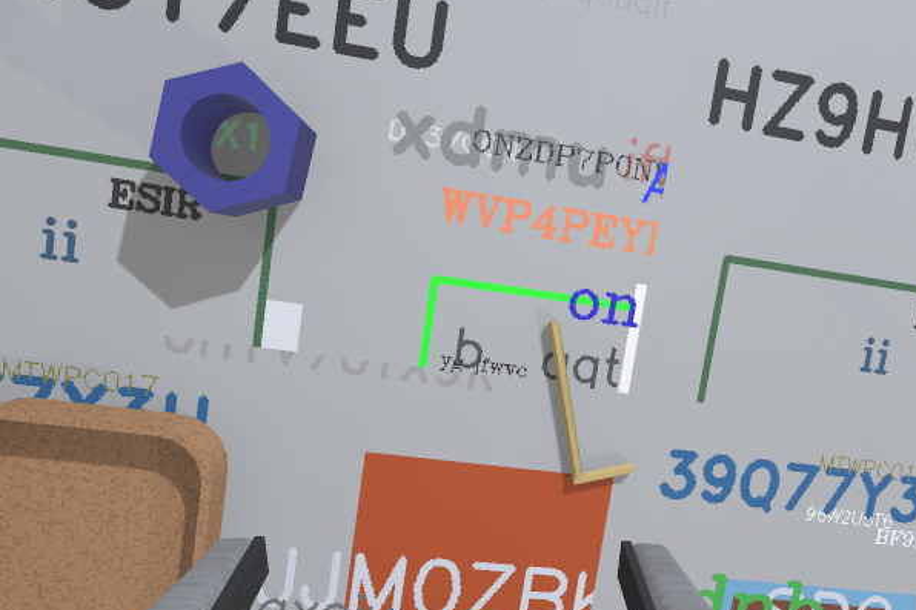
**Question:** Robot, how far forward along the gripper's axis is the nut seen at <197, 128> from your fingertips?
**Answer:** 6.1 cm.

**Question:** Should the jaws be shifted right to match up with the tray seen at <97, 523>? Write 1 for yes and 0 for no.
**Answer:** 0

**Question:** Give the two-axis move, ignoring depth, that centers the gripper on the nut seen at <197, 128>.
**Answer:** Shift it 6.5 cm left and 7.7 cm up.

